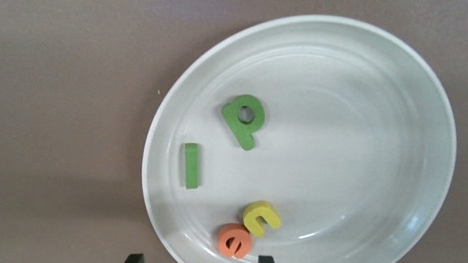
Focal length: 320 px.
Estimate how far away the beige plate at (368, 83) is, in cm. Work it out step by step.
Physical size ≈ 19.3 cm
Opposite edges: (143, 161), (455, 153)
Size in the image = sqrt((455 - 143)^2 + (161 - 153)^2) = 312 px
Depth = focal length * physical size / size in the image = 320 * 19.3 / 312 = 19.8 cm
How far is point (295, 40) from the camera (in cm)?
18.1
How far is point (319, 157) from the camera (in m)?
0.217
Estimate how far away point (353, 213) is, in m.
0.233
